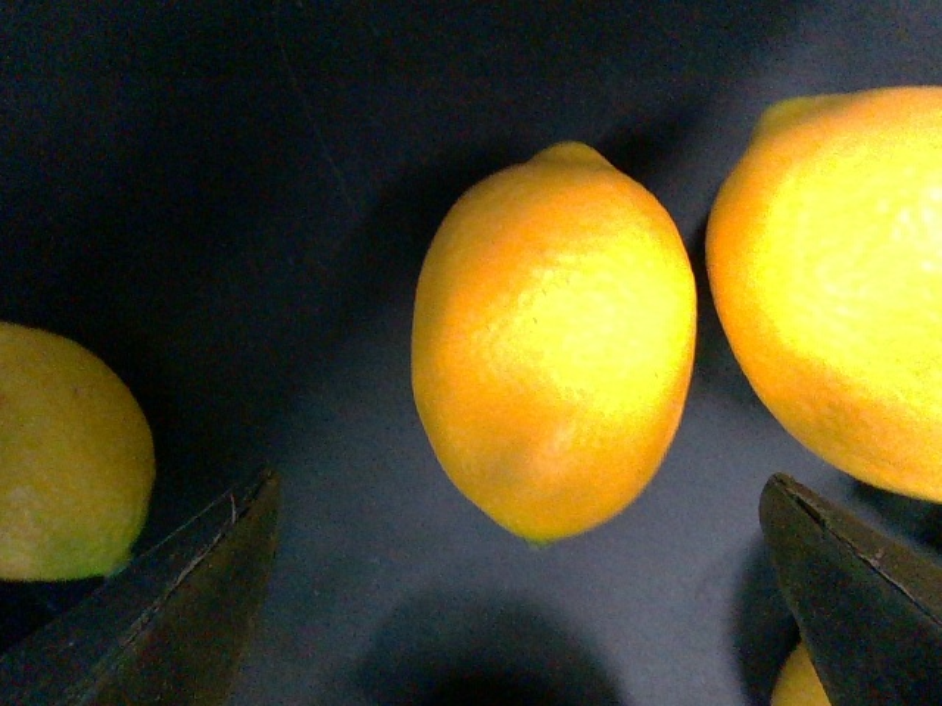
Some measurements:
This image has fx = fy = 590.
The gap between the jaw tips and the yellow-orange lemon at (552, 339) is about 0.027 m.
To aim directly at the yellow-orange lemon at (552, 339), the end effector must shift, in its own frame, up.
